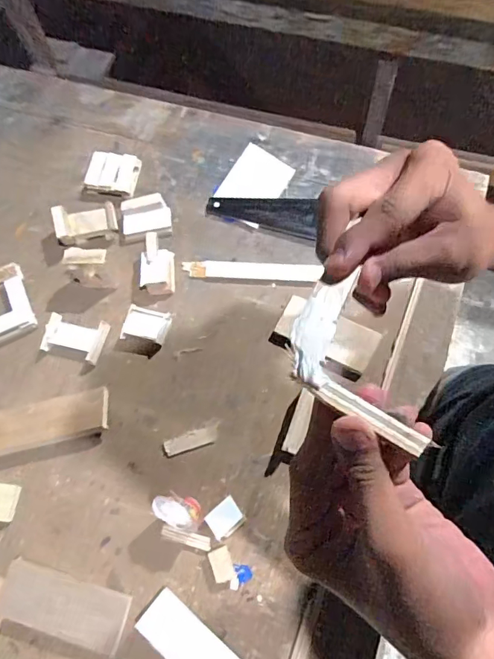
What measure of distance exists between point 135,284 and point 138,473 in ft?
1.01

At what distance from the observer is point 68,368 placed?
740mm

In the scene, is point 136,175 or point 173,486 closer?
point 173,486

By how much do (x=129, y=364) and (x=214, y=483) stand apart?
22.6cm

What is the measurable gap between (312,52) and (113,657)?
1393 mm

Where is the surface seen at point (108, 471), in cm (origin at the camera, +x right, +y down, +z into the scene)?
(-20.4, 20.9, 67.5)

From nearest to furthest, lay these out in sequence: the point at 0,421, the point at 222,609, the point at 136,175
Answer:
the point at 222,609
the point at 0,421
the point at 136,175

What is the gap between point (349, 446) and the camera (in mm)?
206

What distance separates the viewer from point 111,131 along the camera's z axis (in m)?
0.88

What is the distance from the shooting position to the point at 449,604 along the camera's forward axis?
0.19 m

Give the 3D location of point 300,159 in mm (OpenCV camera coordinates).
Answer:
(93, -291, 818)

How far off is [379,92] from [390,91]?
0.03 m

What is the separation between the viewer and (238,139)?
83.7 cm

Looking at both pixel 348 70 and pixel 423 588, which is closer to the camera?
pixel 423 588

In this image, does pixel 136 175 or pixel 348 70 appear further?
pixel 348 70

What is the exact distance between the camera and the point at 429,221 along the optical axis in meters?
0.26

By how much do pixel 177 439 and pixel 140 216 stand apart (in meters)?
0.38

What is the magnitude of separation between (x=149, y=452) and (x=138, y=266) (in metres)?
0.31

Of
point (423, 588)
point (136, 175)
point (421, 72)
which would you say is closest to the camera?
point (423, 588)

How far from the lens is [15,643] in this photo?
62.0 centimetres

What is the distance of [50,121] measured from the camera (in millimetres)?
904

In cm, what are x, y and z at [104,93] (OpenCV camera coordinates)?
(-26.7, -44.1, 90.6)

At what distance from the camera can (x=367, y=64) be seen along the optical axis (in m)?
1.25
